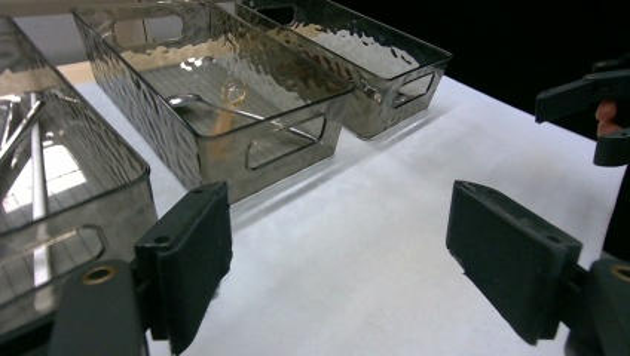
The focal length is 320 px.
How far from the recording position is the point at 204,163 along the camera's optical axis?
221mm

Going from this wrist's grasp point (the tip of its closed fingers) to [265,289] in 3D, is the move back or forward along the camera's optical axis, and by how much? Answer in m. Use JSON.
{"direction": "forward", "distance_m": 0.106}

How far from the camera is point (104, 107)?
0.337 meters

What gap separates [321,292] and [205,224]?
16.4cm

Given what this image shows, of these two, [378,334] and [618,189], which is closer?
[378,334]

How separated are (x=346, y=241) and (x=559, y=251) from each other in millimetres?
202

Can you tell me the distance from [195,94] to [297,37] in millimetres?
137

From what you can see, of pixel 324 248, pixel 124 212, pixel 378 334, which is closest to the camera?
pixel 124 212

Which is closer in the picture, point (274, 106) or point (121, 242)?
point (121, 242)

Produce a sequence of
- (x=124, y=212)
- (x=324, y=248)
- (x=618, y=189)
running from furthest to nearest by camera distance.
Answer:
(x=618, y=189), (x=324, y=248), (x=124, y=212)

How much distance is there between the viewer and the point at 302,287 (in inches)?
8.84

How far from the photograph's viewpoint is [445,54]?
1.346 feet

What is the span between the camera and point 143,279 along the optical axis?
66mm

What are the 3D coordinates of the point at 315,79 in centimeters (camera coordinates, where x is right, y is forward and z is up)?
(0.1, 32.2, 9.9)

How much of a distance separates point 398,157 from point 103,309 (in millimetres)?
332

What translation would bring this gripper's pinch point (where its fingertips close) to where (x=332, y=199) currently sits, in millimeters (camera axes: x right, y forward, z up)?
(6, 179, -11)

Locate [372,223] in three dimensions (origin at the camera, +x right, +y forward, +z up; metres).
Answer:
(0.050, 0.279, -0.039)

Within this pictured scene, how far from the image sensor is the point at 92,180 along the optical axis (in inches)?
10.23

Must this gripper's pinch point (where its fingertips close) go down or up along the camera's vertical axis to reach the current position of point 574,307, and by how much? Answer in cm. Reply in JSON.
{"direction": "down", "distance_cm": 1.8}

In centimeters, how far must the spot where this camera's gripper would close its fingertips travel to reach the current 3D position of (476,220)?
4.4

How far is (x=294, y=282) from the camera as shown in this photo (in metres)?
0.226

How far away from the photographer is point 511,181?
1.174ft

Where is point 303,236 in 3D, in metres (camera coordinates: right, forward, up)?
(-0.009, 0.257, -0.046)

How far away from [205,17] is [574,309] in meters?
0.469

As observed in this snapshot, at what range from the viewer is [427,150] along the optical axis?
0.375 m

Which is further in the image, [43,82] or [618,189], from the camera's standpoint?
[618,189]

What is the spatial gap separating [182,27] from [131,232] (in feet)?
1.053
